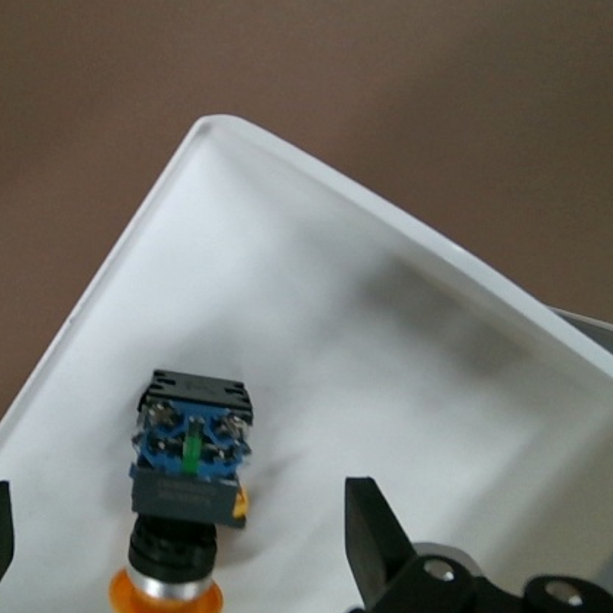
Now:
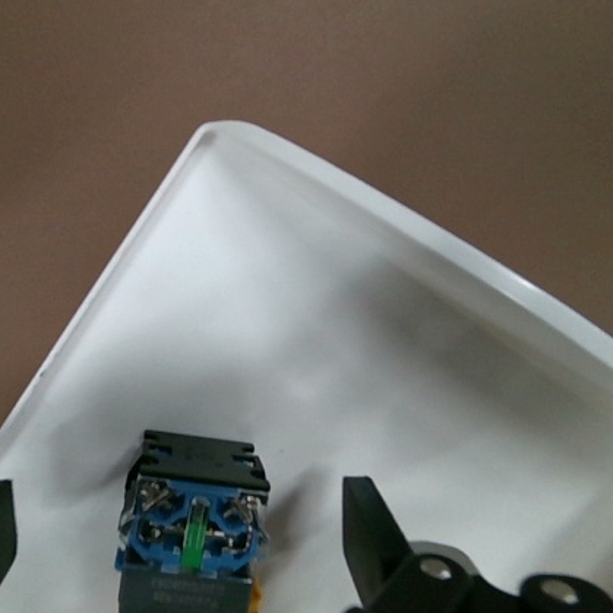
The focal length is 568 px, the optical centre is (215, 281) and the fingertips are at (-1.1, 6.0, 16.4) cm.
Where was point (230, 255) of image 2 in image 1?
[228, 233]
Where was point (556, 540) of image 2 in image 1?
[504, 470]
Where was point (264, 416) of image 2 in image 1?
[255, 361]
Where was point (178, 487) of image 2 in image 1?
[178, 407]
